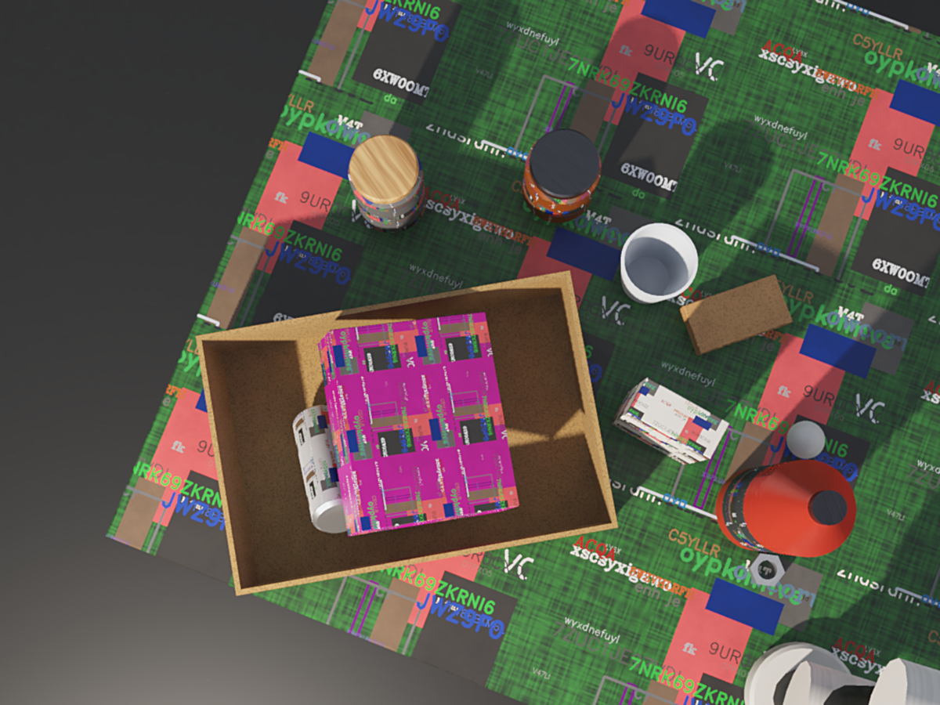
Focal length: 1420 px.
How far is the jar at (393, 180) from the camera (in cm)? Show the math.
True size: about 7.0 cm
Endpoints: (354, 194), (421, 172)
Size in the image = sqrt((421 - 354)^2 + (194 - 172)^2) = 71 px
Depth = focal length * true size / size in the image = 1420 * 7.0 / 71 = 140.0 cm
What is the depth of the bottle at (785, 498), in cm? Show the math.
True size: about 8.2 cm
Endpoints: (785, 462), (785, 554)
Size in the image = 554 - 462 = 92 px
Depth = focal length * true size / size in the image = 1420 * 8.2 / 92 = 126.6 cm
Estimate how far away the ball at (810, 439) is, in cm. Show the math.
True size: about 3.9 cm
Endpoints: (786, 439), (824, 439)
Size in the image = 824 - 786 = 38 px
Depth = focal length * true size / size in the image = 1420 * 3.9 / 38 = 145.7 cm
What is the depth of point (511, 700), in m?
2.196
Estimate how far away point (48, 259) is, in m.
2.274
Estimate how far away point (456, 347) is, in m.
1.393
